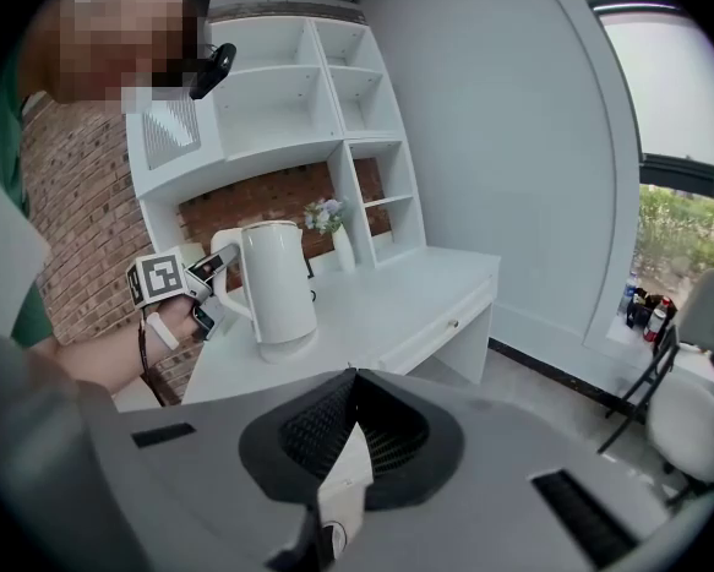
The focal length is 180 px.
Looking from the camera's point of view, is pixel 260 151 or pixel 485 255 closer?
pixel 260 151

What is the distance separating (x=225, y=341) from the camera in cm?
50.2

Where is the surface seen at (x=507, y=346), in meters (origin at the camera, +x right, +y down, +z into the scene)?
(0.917, 0.370, 0.916)

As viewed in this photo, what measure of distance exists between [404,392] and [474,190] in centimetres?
103.6

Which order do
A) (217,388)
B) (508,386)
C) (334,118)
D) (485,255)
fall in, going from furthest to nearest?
(508,386)
(485,255)
(334,118)
(217,388)

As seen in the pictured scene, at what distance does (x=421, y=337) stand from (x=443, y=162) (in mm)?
943

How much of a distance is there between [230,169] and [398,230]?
80.7 centimetres

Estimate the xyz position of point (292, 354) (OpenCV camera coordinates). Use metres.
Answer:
(-0.143, 0.152, 0.383)

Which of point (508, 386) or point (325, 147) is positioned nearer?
point (325, 147)

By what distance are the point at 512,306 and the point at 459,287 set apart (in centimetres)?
65.0

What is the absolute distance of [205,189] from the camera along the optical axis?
21.51 inches

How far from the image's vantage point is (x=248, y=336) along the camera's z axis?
0.51 m

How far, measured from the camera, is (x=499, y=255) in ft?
2.63

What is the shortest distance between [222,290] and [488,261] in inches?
30.81

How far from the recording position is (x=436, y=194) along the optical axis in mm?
967

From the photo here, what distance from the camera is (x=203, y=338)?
10.46 inches

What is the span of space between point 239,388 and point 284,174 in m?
0.87

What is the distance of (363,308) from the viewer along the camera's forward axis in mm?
518

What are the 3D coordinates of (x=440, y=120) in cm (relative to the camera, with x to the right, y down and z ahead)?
(43.2, -85.9, 71.5)

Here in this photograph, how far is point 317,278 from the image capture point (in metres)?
0.83

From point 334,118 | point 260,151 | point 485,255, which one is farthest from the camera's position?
point 485,255

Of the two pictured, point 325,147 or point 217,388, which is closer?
point 217,388

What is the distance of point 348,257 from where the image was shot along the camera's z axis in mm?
805
